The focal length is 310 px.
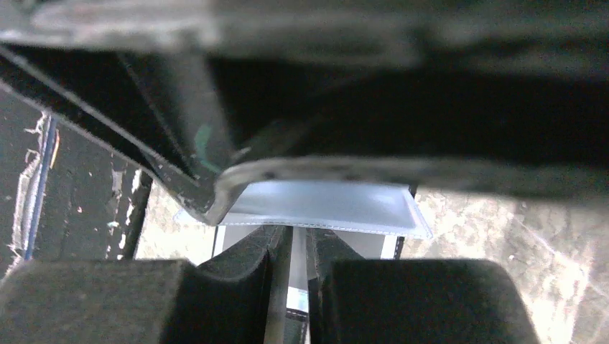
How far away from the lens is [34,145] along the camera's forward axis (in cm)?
18.8

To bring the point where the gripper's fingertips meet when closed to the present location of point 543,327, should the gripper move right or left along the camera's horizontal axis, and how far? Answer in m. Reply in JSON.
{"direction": "right", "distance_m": 0.131}

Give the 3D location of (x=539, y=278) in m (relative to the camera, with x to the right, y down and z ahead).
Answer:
(0.121, 0.057, 0.163)

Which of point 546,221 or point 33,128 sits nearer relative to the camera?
point 546,221

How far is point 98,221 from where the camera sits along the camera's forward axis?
193 millimetres

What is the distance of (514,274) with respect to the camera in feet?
0.540

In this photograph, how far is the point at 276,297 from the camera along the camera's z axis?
7.5 cm

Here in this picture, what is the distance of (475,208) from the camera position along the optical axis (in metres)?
0.164

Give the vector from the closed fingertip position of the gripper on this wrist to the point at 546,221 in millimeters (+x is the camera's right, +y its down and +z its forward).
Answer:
(128, 8, 11)

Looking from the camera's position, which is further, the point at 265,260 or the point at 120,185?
the point at 120,185

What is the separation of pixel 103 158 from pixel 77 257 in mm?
68

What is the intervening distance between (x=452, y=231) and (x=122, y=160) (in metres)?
0.195

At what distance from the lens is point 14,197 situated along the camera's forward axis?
0.193 meters

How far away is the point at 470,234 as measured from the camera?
0.543 feet

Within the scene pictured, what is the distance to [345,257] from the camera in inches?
3.12

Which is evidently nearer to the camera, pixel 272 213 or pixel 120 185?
pixel 272 213

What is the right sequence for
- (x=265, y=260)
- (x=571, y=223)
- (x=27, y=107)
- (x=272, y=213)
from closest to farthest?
1. (x=265, y=260)
2. (x=272, y=213)
3. (x=571, y=223)
4. (x=27, y=107)

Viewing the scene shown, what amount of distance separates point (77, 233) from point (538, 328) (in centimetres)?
27.6

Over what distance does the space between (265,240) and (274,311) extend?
0.025 m

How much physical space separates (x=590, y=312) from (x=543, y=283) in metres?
0.027

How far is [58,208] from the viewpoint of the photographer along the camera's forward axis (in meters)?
0.196

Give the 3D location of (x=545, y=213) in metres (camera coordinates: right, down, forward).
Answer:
(0.122, 0.022, 0.160)

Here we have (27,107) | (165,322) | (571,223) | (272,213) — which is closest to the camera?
(165,322)

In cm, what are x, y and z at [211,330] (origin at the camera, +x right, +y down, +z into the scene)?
(-1.3, 2.0, 3.9)

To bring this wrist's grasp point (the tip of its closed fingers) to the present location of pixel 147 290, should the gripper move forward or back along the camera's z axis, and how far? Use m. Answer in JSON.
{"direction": "back", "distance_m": 0.118}

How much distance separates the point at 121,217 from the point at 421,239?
17.8 centimetres

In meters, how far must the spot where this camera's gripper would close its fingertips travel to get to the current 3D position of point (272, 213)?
0.031
